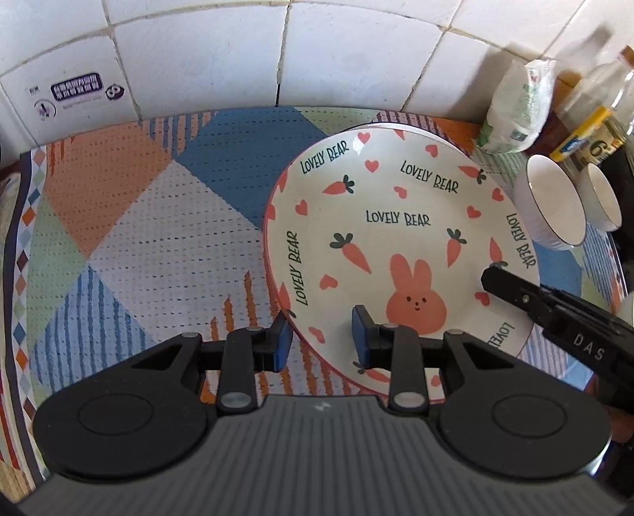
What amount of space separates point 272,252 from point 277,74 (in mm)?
198

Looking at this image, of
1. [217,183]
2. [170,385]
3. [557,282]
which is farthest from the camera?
[557,282]

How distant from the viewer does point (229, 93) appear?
0.26m

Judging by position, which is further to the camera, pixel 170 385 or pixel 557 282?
pixel 557 282

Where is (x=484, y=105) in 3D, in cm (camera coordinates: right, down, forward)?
(21.6, -18.8, 31.7)

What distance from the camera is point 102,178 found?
22.2 cm

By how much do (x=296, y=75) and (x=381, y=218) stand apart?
0.571 feet

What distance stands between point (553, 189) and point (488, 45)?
19.5cm

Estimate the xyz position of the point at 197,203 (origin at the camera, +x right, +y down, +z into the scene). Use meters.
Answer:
(-0.106, -0.037, 0.234)

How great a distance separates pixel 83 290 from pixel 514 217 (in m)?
0.35

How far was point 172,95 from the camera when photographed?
23.8cm

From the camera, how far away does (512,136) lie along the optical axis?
29.2cm

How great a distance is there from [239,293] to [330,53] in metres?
0.23

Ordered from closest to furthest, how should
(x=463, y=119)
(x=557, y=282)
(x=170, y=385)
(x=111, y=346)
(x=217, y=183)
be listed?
(x=170, y=385) → (x=111, y=346) → (x=217, y=183) → (x=557, y=282) → (x=463, y=119)

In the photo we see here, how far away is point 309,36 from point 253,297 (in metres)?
0.23

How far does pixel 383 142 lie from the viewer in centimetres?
19.6

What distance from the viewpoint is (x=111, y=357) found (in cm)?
17.4

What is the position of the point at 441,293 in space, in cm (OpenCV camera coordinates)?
(7.9, 3.1, 18.4)

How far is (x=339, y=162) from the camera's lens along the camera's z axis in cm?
18.8

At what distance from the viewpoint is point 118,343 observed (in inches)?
7.08

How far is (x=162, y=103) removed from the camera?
24.3 cm

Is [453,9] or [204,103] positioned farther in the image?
[204,103]

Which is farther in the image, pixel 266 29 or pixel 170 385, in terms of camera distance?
pixel 266 29
